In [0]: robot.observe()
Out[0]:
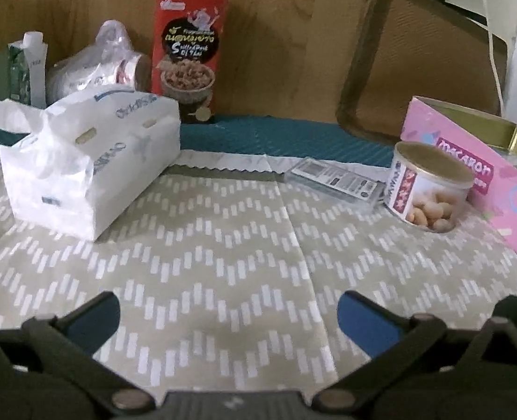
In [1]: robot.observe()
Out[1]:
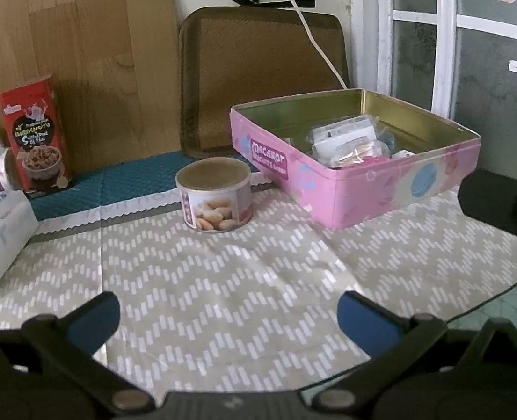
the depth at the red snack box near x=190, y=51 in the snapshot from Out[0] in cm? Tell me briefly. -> Close to 37.8 cm.
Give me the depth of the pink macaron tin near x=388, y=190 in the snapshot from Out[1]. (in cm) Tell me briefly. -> Looks like 36.7 cm.
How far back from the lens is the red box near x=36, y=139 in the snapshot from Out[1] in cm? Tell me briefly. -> Around 43.6 cm.
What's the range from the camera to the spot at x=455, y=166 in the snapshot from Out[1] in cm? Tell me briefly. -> It's roughly 41.0 cm from the lens.
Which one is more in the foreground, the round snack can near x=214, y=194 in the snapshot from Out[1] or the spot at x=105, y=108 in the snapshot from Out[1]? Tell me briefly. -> The round snack can near x=214, y=194 in the snapshot from Out[1] is nearer the lens.
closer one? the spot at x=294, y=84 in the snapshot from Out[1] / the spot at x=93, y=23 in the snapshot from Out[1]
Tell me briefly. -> Should be the spot at x=93, y=23 in the snapshot from Out[1].
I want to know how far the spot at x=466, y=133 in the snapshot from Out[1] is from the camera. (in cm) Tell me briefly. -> Somewhere near 44.8 cm.
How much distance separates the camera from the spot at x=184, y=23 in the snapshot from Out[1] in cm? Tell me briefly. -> Approximately 54.3 cm.
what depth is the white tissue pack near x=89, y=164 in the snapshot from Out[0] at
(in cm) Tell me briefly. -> Its depth is about 18.7 cm.
